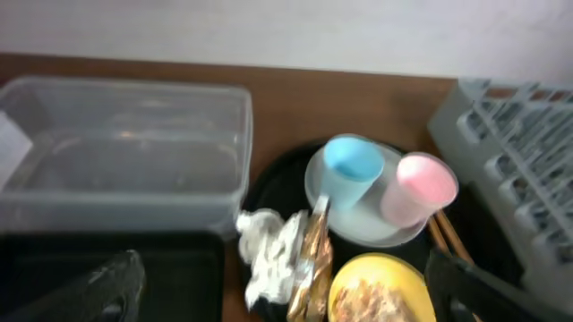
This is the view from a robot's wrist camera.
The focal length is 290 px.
Q: Along the approach direction, how far must the gripper still advance to reach the tissue located at (268, 246)? Answer in cm. Roughly is fine.
A: The tissue located at (268, 246): 18 centimetres.
Q: Can you confirm the tissue located at (268, 246) lies to the right of the end effector?
A: no
